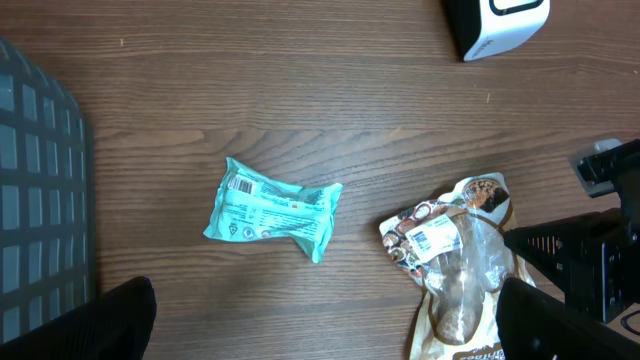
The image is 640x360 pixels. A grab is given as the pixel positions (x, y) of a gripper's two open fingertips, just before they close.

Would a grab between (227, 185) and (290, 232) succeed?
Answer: No

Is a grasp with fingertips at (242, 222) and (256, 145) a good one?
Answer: No

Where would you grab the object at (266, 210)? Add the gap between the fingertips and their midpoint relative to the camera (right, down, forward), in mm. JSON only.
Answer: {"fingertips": [[273, 249], [293, 178]], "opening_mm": 79, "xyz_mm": [-41, 35, 349]}

